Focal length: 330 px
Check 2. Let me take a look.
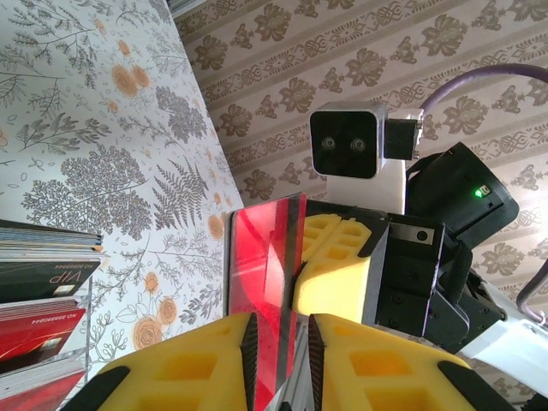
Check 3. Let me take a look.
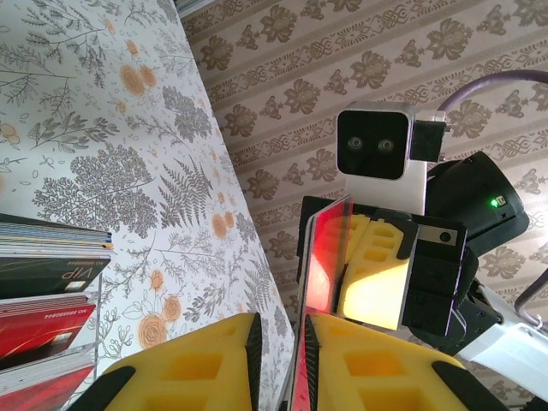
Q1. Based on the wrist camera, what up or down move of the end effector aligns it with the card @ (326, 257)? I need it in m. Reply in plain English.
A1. Jog 0.009 metres up.

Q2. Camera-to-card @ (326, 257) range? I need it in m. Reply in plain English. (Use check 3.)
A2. Depth: 0.110 metres.

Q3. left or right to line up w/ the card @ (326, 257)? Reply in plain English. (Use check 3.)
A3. Right!

